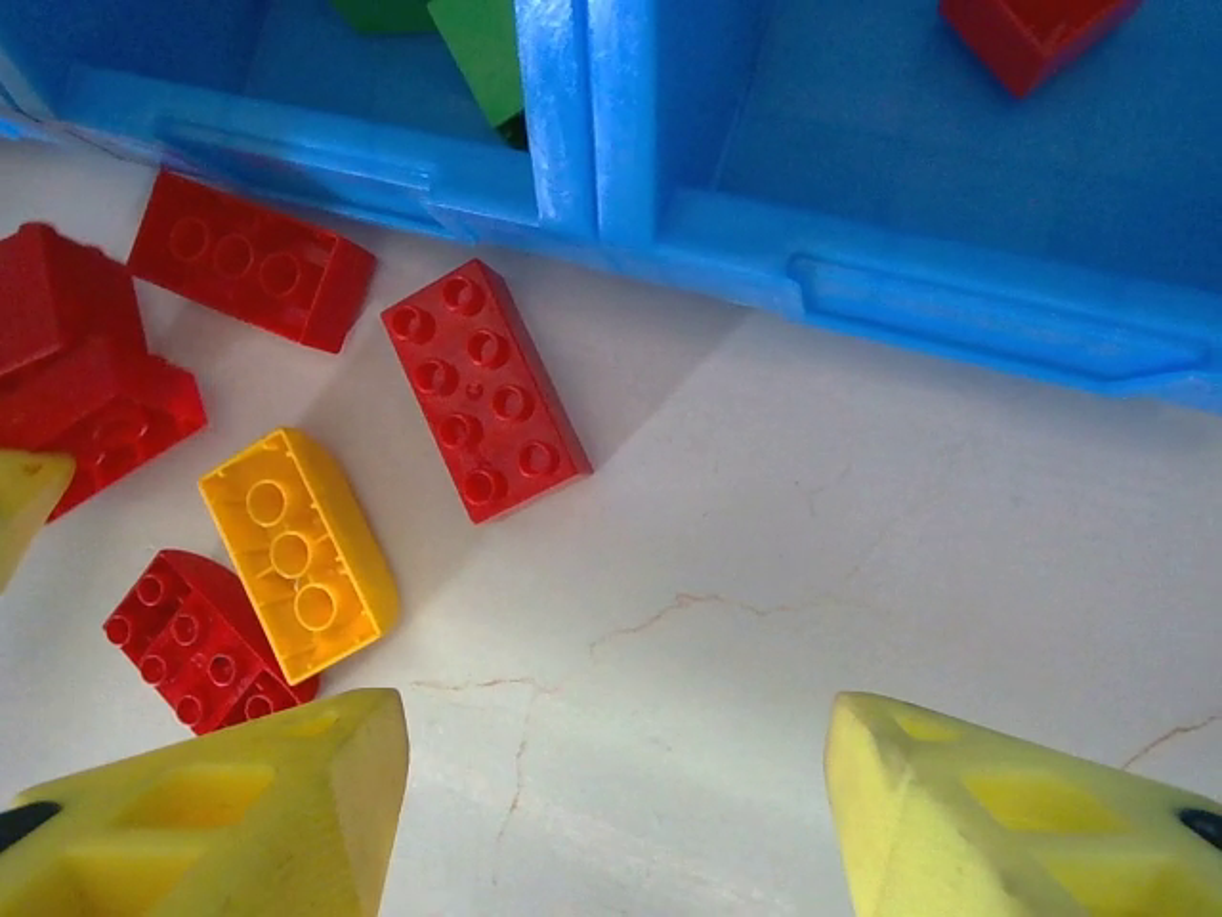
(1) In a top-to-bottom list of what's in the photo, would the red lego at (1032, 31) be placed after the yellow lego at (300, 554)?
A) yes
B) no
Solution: B)
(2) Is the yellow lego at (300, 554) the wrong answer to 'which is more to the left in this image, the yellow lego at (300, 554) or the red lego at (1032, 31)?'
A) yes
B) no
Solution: B)
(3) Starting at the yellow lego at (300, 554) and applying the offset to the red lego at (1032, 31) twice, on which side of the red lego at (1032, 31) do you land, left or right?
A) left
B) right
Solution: B)
